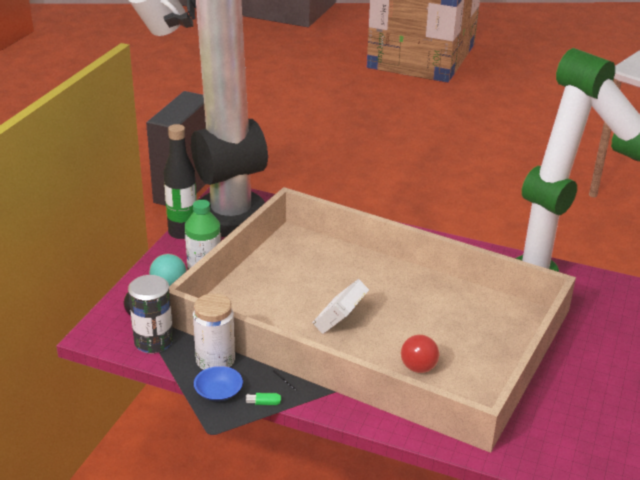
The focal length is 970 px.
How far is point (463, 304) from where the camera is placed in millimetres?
1766

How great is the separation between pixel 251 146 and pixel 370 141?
1.761 m

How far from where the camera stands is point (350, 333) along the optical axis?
1691 millimetres

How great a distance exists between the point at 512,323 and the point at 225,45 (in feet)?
2.346

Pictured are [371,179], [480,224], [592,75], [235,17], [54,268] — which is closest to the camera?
[592,75]

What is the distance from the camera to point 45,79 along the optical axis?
3.962 metres

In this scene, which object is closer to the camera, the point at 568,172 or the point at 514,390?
the point at 514,390

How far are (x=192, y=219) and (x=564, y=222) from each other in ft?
5.679

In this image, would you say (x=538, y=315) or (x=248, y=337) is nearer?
(x=248, y=337)

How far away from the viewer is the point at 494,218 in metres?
3.170

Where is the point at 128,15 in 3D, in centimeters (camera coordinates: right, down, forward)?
(-89.8, -105.2, 455.9)

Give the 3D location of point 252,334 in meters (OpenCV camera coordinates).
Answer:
(-0.111, 0.156, 1.605)

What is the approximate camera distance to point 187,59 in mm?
4159

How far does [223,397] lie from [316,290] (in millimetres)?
340

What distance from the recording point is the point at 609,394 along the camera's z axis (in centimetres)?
158.4

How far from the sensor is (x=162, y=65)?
161.49 inches

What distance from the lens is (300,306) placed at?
5.743 feet
